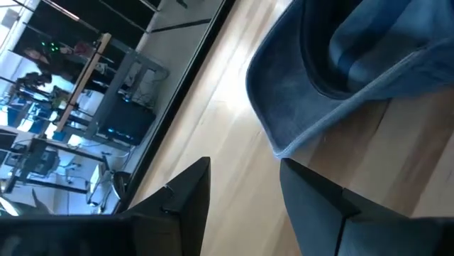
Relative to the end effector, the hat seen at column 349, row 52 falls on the right.
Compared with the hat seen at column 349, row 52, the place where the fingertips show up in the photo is lower.
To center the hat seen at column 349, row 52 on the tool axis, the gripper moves 4 inches right and 2 inches up.
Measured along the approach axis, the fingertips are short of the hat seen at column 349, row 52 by 6 inches.
